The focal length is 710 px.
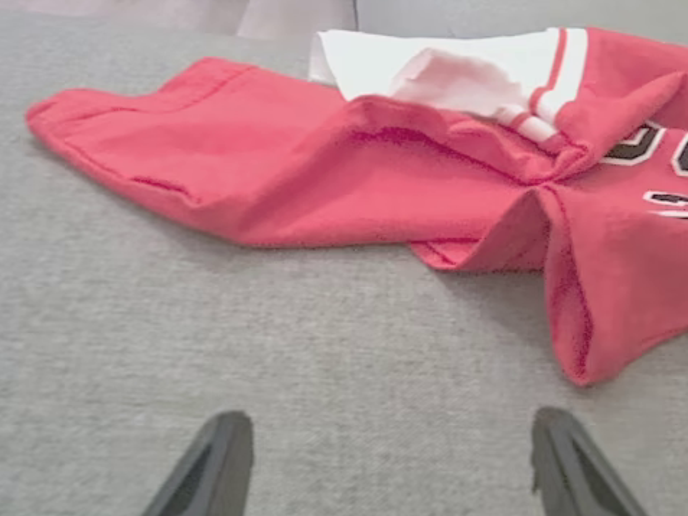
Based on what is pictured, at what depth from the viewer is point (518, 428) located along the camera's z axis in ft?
0.55

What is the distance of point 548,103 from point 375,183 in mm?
91

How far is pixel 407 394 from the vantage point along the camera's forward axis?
0.17 metres

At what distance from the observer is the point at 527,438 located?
167mm

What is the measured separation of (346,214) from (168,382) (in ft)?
0.26

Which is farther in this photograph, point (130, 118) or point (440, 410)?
point (130, 118)

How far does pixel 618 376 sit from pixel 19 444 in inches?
5.90

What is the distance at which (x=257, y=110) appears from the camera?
0.921 ft

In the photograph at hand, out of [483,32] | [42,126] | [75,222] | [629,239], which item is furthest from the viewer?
[483,32]

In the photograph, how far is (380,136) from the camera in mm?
256

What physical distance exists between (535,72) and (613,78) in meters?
0.04

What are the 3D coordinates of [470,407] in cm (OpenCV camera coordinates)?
(3.2, 3.7, 17.3)

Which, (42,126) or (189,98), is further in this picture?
(189,98)

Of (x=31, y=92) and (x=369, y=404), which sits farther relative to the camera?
(x=31, y=92)

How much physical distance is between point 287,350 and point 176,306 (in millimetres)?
33

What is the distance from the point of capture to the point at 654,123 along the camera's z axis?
0.979 ft

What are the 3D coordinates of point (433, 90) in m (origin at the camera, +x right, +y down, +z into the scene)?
(0.033, -0.059, 0.264)

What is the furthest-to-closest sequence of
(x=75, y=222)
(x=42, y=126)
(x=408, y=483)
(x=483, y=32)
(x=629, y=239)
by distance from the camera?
1. (x=483, y=32)
2. (x=42, y=126)
3. (x=75, y=222)
4. (x=629, y=239)
5. (x=408, y=483)

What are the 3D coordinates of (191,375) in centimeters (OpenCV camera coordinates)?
(-3.7, 2.9, 17.2)

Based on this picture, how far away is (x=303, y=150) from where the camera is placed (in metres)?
0.23

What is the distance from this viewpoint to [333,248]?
0.723 feet

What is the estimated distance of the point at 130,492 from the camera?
0.14 meters

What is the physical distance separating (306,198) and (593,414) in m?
0.11
